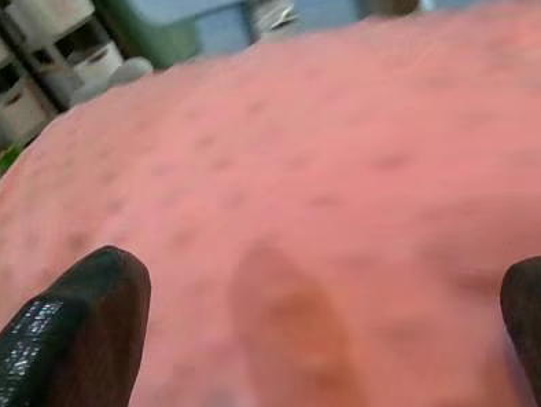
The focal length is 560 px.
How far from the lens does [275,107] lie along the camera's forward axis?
0.207m

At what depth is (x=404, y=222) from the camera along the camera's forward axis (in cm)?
13.3

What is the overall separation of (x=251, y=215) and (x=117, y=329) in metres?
0.078

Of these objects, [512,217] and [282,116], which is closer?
[512,217]

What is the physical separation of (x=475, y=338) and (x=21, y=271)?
7.23 inches

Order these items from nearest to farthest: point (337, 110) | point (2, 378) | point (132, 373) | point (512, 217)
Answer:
point (2, 378) → point (132, 373) → point (512, 217) → point (337, 110)

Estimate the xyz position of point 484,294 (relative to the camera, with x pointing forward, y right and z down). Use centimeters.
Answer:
(11.4, 4.4, 1.9)

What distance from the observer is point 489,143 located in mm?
142

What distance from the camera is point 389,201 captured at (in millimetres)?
141

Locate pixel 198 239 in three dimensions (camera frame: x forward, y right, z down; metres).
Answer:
(0.163, -0.020, 0.011)

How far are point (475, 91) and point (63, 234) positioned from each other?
0.157 metres

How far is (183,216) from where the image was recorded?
0.176 m

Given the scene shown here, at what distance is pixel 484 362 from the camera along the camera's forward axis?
0.104m

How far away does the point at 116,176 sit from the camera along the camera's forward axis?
0.225m

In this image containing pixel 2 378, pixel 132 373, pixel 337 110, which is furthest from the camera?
pixel 337 110

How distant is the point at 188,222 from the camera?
0.172 m

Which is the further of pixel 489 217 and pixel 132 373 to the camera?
pixel 489 217

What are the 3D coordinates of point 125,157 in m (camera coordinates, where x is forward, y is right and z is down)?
(0.233, -0.059, -0.019)

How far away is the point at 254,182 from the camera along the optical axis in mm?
172

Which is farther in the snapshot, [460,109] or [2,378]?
[460,109]

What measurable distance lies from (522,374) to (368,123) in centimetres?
9.2

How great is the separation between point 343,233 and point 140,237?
0.071 meters

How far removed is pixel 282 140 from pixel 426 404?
4.06 inches
